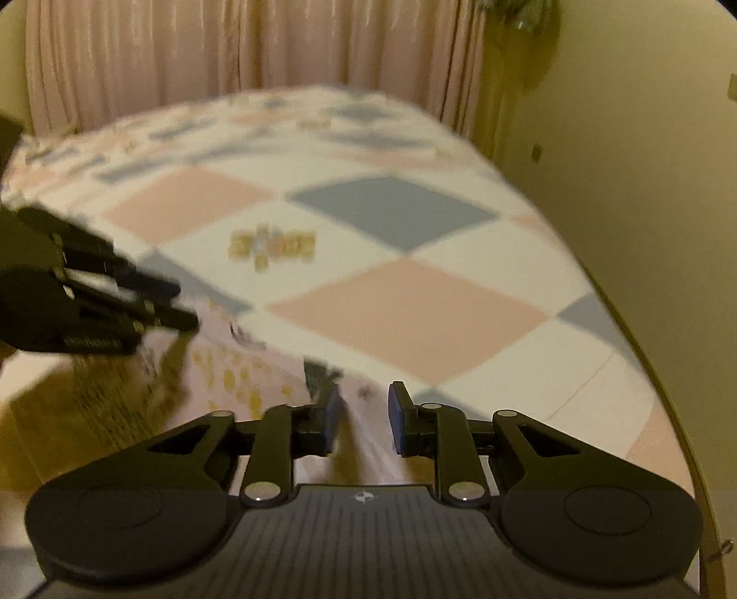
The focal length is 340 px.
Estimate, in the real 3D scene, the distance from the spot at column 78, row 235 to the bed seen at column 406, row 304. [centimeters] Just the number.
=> 24.8
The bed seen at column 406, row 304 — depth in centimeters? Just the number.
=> 25.7
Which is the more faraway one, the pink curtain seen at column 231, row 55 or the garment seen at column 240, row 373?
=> pink curtain
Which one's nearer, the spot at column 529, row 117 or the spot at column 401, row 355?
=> spot at column 401, row 355
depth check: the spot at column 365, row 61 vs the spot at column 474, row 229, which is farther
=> spot at column 365, row 61
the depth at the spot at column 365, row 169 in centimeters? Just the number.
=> 39.6
